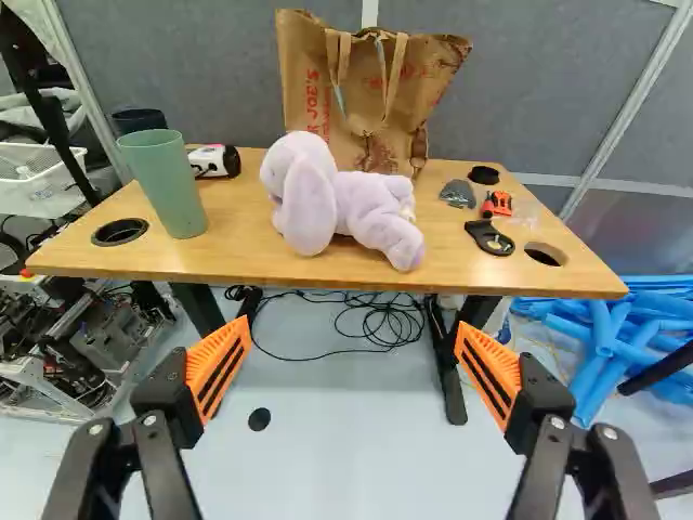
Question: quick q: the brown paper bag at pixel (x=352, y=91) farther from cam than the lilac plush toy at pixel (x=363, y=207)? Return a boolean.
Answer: true

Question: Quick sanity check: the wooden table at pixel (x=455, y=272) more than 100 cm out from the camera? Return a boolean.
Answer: false

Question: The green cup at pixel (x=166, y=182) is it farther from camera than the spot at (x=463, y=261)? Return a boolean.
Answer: false

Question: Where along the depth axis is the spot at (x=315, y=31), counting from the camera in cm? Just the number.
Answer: 47.4

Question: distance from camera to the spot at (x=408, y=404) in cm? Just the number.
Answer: 87.6

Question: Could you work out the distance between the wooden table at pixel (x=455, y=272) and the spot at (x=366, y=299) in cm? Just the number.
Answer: 79.2

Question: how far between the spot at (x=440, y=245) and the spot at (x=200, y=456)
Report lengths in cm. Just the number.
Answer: 87.9

